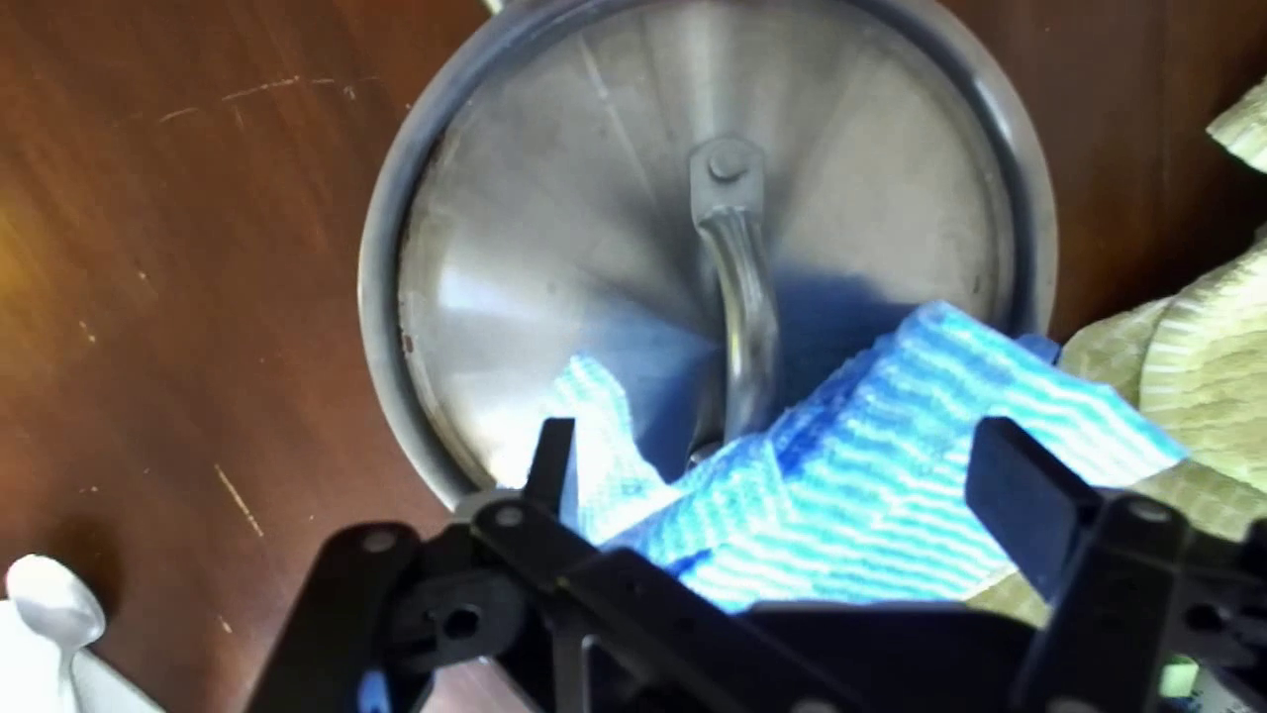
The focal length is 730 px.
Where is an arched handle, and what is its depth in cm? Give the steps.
Location: (745, 297)
Endpoints: (723, 136), (748, 432)
Size in pixels = √((748 - 723)² + (432 - 136)²) = 297 px
Real size ≈ 7.2 cm
Depth = focal length · real size / size in pixels = 730 · 7.2 / 297 = 17.7 cm
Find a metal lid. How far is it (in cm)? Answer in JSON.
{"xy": [555, 188], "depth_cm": 18.5}
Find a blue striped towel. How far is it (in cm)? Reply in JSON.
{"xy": [871, 485], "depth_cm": 16.3}
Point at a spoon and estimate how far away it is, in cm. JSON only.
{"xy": [58, 607], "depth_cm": 30.1}
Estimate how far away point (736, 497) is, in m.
0.16
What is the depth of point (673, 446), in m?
0.20
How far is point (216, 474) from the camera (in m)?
0.29
